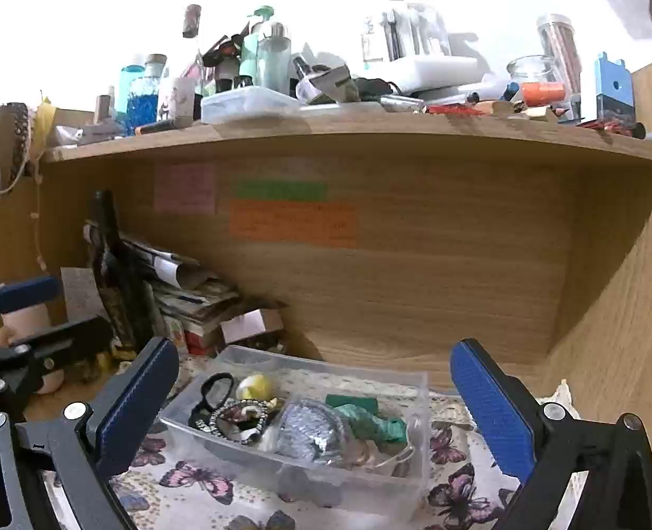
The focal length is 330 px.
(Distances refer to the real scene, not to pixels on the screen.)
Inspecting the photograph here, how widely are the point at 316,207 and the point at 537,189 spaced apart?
0.318m

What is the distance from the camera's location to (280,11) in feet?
1.345

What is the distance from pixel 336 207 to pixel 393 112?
0.251 m

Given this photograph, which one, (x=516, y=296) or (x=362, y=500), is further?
(x=516, y=296)

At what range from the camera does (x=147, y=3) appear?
458 mm

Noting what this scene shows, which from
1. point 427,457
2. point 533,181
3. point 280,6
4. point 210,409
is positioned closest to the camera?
point 427,457

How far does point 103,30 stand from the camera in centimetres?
50.2

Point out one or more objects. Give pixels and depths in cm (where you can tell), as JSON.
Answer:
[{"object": "silver sequinned scrunchie", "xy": [312, 433], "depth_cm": 24.2}, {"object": "clear plastic box", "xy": [406, 478]}, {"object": "butterfly-print cloth", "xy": [227, 509], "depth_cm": 23.7}, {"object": "braided band", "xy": [231, 416]}, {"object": "dark wine bottle", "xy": [111, 272], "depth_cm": 37.2}, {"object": "wooden shelf", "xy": [354, 134], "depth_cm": 22.9}]

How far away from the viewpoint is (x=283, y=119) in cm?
22.8

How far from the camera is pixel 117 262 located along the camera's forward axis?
0.379 m

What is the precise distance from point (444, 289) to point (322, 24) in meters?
0.442

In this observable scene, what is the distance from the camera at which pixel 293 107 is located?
23.2 cm

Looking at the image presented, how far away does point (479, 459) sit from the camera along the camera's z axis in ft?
0.930

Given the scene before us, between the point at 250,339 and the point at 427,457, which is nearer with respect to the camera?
the point at 427,457

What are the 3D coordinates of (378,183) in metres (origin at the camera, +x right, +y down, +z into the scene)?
(0.072, -0.110, 0.430)

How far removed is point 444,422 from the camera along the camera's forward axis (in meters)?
0.359

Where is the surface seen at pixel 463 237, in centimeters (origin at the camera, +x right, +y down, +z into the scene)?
(18.8, -3.6, 41.4)

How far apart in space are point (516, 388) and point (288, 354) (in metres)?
0.487
